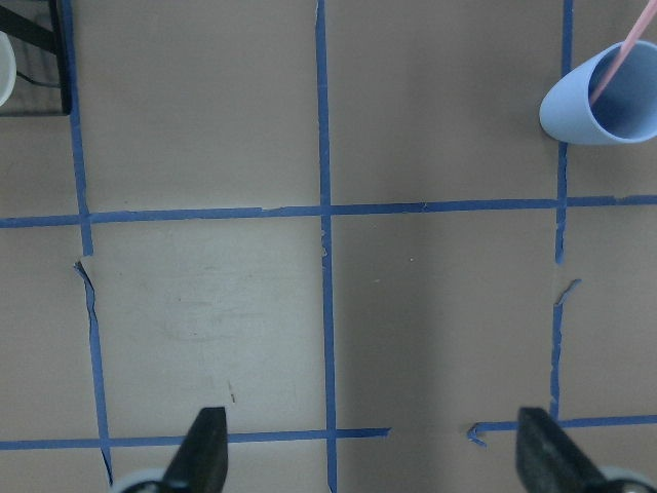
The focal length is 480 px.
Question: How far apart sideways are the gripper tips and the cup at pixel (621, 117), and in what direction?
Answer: Right 9.9 inches.

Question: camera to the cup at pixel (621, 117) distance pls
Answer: Approximately 17.1 inches.

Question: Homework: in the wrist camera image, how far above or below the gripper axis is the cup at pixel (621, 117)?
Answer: Up 5.7 inches.

